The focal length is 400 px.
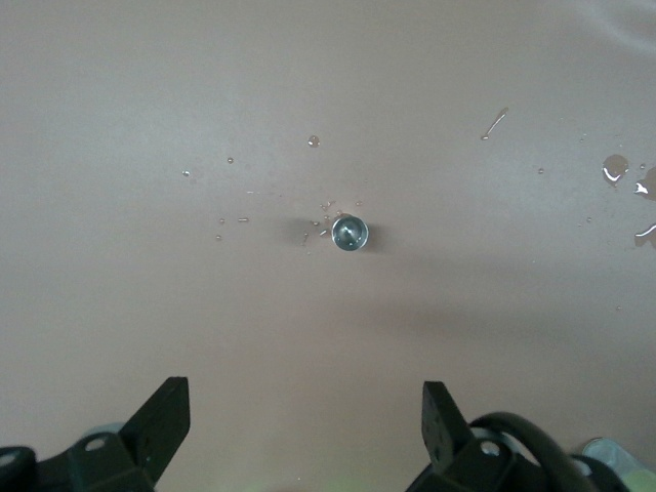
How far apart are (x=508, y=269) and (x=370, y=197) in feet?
0.86

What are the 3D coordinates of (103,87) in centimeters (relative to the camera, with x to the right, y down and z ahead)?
(-35.1, -25.0, 60.5)

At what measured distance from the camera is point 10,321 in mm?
655

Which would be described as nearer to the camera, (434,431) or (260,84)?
(434,431)

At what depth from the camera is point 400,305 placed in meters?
0.67

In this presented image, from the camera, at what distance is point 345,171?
63.3 cm

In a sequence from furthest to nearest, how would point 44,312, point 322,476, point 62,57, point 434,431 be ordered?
point 322,476 > point 44,312 > point 62,57 > point 434,431

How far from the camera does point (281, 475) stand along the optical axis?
70.6 centimetres

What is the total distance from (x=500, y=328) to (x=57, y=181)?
30.12 inches

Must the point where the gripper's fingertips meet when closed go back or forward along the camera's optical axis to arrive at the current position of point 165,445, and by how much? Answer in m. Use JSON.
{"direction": "back", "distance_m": 0.033}

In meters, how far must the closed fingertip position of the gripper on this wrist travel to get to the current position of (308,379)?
0.54

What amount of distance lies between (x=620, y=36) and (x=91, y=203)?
870mm

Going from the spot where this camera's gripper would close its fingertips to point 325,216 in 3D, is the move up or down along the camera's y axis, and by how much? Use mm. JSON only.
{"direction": "up", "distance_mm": 116}

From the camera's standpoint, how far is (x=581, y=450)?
714 millimetres

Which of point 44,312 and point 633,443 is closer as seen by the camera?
point 44,312

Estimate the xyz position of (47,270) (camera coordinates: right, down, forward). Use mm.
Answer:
(-464, 32, 644)

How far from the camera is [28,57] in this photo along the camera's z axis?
1.957ft

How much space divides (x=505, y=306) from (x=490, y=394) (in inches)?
6.26

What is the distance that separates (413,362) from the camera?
0.68 meters

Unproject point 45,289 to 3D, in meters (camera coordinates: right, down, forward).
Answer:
(-0.470, 0.065, 0.649)

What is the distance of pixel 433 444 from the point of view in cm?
13.0

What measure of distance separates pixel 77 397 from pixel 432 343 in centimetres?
61.6

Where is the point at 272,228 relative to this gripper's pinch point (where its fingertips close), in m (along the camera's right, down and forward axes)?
(-0.085, -0.098, 0.479)

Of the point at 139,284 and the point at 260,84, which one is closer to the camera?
the point at 260,84

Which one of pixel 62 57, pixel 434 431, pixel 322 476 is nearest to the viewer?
pixel 434 431

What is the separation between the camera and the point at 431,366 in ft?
2.25

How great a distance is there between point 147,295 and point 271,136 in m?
0.33
